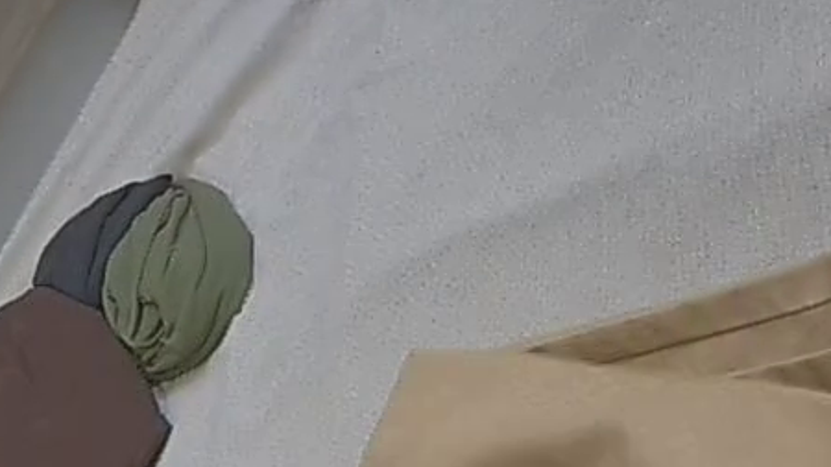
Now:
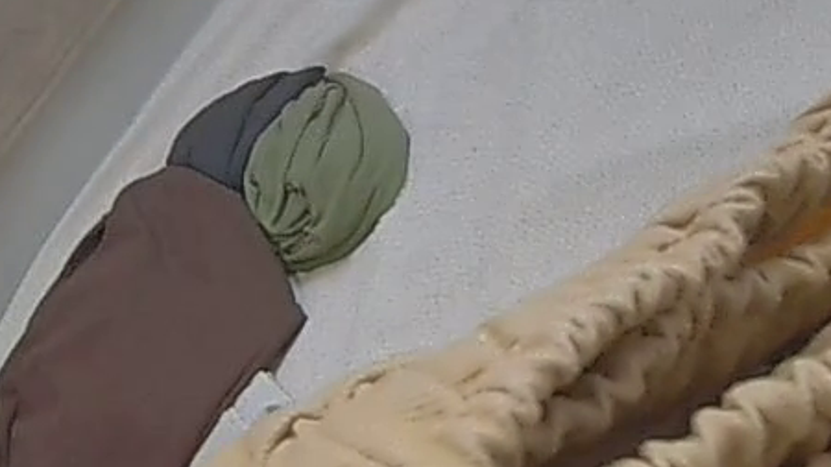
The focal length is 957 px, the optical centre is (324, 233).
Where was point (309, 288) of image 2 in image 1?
[171, 399]
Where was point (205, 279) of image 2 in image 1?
[74, 401]
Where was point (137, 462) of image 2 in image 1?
out of view
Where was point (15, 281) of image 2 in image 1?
out of view
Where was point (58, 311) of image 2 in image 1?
out of view
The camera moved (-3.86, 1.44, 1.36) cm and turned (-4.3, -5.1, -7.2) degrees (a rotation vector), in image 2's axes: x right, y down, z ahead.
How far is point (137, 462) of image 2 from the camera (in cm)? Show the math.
Same point in image 1: out of view, so can't triangulate
Estimated depth ≈ 50.0 cm
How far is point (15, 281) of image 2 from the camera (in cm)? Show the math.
Same point in image 1: out of view, so can't triangulate
Estimated depth ≈ 102.5 cm
